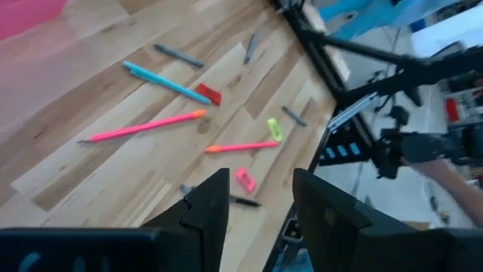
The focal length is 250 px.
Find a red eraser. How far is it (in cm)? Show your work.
Location: (205, 91)
Endpoints: (197, 86), (220, 100)
Size in pixels = sqrt((220 - 197)^2 + (100 - 86)^2) = 27 px
True size: about 4.8 cm
Distance from the camera = focal length * true size / size in pixels = 250 * 4.8 / 27 = 44.4 cm
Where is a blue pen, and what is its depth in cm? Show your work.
Location: (139, 72)
Endpoints: (124, 65), (209, 103)
Size in pixels = sqrt((209 - 124)^2 + (103 - 65)^2) = 93 px
True size: about 14.0 cm
Distance from the camera = focal length * true size / size in pixels = 250 * 14.0 / 93 = 37.6 cm
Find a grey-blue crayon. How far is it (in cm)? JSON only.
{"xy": [296, 117], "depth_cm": 57.7}
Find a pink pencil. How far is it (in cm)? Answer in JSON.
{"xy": [103, 136], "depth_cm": 30.5}
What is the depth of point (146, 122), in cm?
34.8
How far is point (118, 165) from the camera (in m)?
0.314
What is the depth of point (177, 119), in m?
0.375
